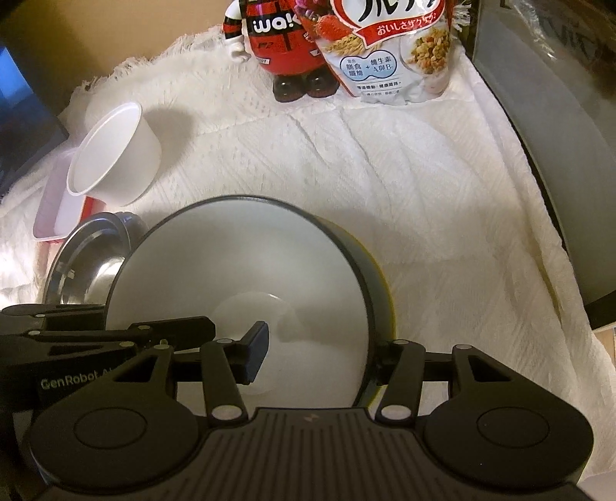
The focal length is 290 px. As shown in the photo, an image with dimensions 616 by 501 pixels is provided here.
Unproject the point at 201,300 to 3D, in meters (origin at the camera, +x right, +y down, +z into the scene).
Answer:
(-0.066, 0.024, 0.159)

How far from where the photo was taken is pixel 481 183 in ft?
0.769

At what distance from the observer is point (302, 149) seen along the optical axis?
0.292m

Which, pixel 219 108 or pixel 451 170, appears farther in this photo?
pixel 219 108

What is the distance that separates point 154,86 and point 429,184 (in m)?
0.410

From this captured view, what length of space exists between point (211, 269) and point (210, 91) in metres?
0.321

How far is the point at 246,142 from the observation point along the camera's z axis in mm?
314

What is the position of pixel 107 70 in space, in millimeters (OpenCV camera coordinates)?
(-371, -338, 333)

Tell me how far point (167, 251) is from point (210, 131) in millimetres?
261

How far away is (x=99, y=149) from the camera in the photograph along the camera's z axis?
0.301 metres

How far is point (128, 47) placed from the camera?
0.305 meters

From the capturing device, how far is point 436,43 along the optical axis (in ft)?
0.755

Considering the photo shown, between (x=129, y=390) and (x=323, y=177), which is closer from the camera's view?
(x=129, y=390)

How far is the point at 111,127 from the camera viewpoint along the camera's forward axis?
0.987 ft

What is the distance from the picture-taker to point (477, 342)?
0.604ft

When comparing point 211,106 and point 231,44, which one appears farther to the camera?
point 211,106

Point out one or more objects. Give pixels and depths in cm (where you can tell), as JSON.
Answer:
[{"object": "pink-rimmed container", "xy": [54, 204]}, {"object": "granola bag", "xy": [397, 54], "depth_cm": 23.3}, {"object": "white cloth", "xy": [424, 193], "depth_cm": 24.5}]

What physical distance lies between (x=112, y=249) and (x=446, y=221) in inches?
13.51
